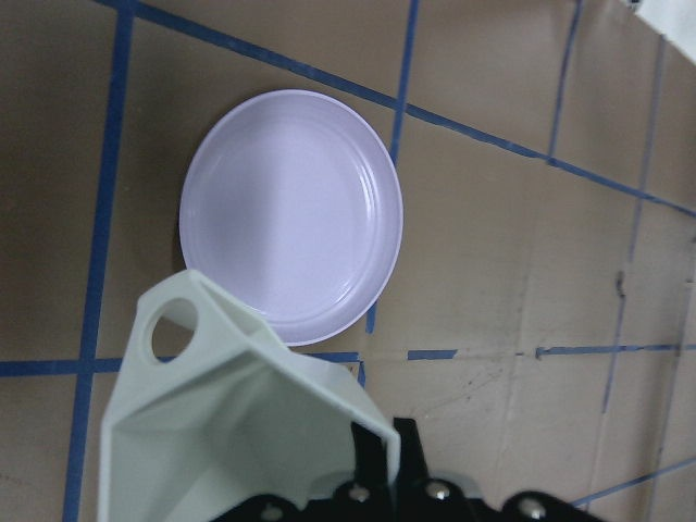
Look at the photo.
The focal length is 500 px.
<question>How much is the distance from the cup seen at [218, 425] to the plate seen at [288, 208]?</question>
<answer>24.8cm.</answer>
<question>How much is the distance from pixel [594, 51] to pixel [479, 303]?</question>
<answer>35.7cm.</answer>
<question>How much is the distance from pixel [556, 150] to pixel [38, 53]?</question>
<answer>53.6cm.</answer>
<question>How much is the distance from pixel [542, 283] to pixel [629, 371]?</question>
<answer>30.7cm.</answer>
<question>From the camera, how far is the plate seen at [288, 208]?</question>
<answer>40.4cm.</answer>
